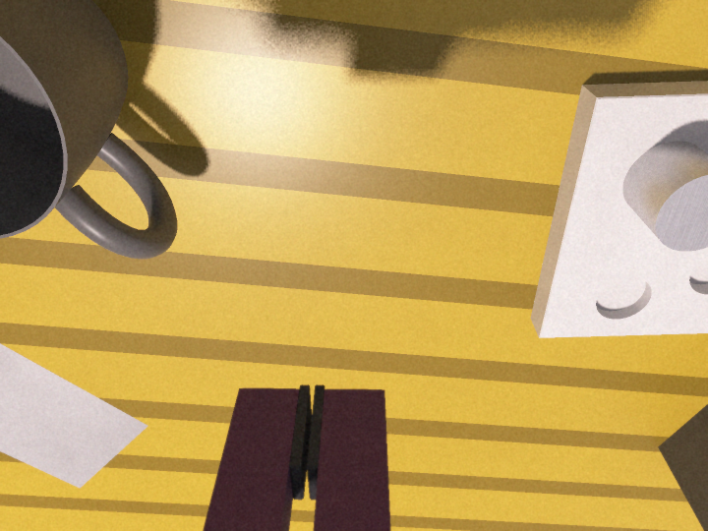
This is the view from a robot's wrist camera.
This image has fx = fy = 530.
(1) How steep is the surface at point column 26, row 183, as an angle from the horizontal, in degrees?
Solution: Approximately 86 degrees
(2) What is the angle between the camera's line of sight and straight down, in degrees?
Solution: Approximately 36 degrees
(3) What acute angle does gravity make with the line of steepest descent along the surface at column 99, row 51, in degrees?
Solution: Approximately 6 degrees
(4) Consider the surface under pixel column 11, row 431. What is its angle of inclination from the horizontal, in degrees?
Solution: Approximately 11 degrees
